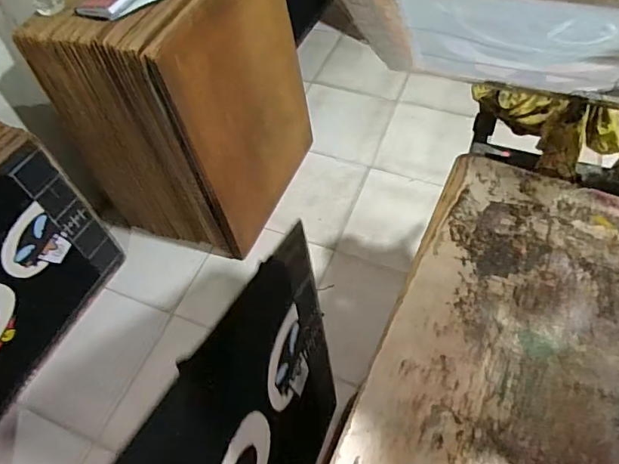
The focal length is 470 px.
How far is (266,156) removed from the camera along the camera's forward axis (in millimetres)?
1549

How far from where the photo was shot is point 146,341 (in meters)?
1.484

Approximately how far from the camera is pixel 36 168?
1.227 metres

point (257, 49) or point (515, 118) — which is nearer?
point (515, 118)

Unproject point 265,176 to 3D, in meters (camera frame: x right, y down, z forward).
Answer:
(-0.150, -0.190, 1.596)

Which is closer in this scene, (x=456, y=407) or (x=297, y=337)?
(x=456, y=407)

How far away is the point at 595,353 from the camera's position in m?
0.636

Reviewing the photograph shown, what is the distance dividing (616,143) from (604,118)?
0.163 ft

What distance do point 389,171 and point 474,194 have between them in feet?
3.601

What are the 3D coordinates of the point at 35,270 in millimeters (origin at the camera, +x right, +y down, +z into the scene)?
(-767, 107, 1327)

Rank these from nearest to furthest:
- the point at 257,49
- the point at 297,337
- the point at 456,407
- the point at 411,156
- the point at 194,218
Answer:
the point at 456,407
the point at 297,337
the point at 257,49
the point at 194,218
the point at 411,156

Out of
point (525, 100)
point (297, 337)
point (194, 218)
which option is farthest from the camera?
point (194, 218)

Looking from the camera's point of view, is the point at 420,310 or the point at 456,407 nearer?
the point at 456,407

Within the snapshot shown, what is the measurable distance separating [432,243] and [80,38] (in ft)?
3.009

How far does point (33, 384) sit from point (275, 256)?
95.0cm

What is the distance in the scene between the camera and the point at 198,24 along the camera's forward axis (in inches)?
43.18

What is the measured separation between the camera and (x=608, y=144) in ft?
2.585

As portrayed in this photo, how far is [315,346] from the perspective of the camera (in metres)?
1.153

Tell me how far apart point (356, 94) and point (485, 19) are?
1713 mm

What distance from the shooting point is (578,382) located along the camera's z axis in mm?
616

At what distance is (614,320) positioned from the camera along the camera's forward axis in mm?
656

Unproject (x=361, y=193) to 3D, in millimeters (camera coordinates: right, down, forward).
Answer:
(198, -149, 1784)

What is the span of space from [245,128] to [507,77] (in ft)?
3.003
